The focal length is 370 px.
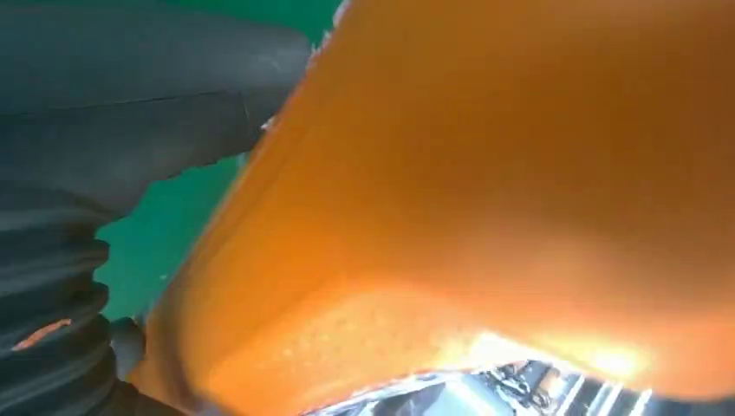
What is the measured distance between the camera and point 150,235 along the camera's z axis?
33.3 centimetres

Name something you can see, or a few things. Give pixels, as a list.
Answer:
- bottle [486,191]

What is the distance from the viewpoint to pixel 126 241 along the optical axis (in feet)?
1.046
